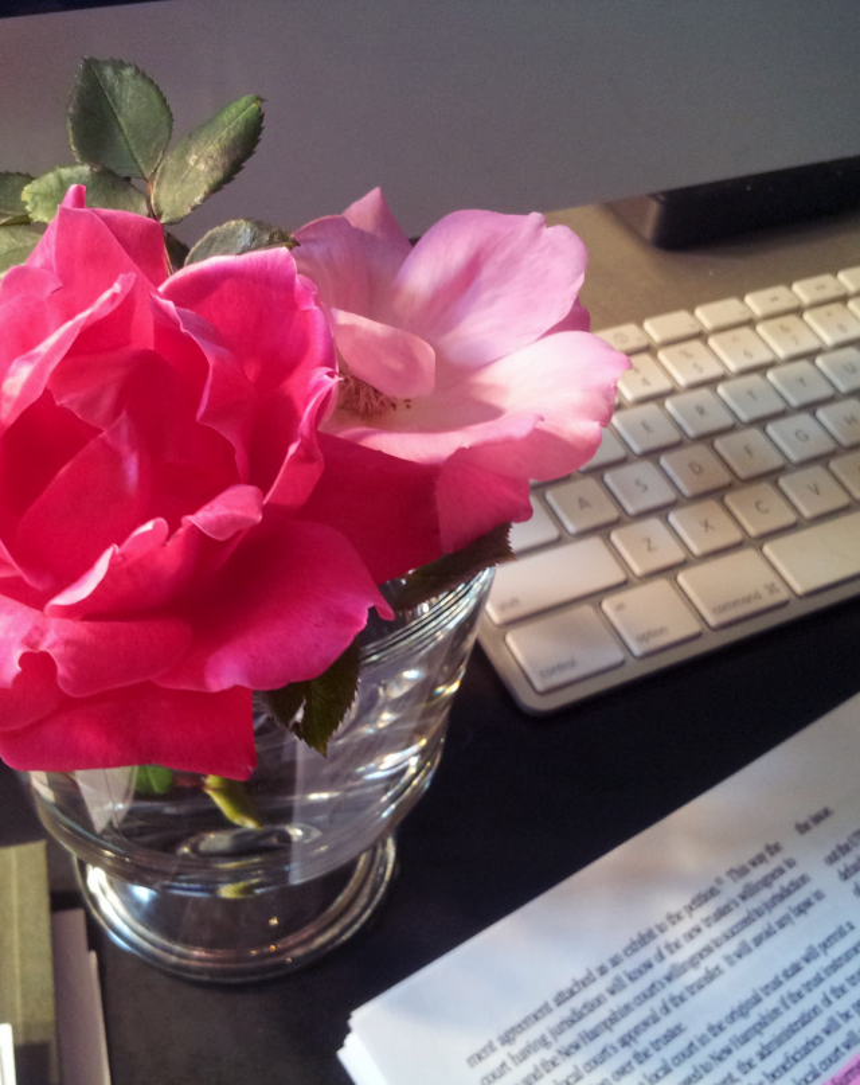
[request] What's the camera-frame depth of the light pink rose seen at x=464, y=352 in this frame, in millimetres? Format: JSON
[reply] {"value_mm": 249}
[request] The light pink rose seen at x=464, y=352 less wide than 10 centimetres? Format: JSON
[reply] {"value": true}
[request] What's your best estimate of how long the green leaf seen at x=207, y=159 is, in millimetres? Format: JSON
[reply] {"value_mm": 30}
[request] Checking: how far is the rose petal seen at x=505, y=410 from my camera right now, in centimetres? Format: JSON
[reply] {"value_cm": 23.9}
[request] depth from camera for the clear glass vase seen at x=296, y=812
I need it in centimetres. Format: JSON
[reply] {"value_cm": 32.0}
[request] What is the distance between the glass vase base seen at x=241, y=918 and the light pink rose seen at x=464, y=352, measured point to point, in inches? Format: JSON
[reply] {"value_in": 7.9}
